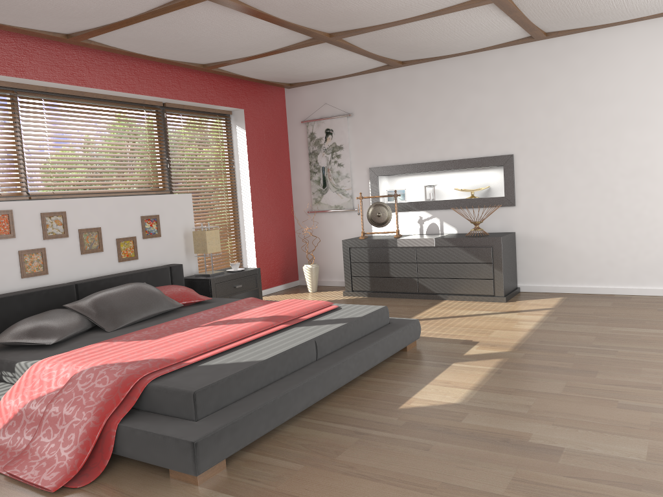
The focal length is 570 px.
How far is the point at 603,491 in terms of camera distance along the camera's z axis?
2.00m

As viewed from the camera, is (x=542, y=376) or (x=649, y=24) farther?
(x=649, y=24)

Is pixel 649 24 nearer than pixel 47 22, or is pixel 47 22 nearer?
pixel 47 22

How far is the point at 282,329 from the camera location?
3437mm

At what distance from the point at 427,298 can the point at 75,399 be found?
12.3 ft

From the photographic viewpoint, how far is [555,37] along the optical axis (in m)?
5.14

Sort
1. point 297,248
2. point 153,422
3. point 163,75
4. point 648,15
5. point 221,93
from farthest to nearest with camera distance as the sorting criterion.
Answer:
point 297,248 → point 221,93 → point 163,75 → point 648,15 → point 153,422

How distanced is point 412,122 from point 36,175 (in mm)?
3676

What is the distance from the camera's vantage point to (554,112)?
17.8ft

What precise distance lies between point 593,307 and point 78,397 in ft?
13.2

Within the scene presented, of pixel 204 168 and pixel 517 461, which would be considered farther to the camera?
pixel 204 168

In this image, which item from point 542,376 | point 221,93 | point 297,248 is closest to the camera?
point 542,376

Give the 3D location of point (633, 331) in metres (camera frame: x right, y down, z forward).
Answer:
(2.12, 0.58, 4.03)

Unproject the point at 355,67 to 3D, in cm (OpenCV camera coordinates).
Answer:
(24, -182, 577)

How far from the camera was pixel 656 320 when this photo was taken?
14.0ft

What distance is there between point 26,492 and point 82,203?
272 centimetres

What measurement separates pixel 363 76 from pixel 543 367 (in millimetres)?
4115

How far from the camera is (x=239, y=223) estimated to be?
6.56 metres

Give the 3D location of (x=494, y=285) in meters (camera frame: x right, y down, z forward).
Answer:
(1.52, 0.34, 5.33)

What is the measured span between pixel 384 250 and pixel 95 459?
391 centimetres

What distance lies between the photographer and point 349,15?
13.2ft

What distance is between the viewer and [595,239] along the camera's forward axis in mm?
5354

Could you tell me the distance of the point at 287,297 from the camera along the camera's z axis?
636cm
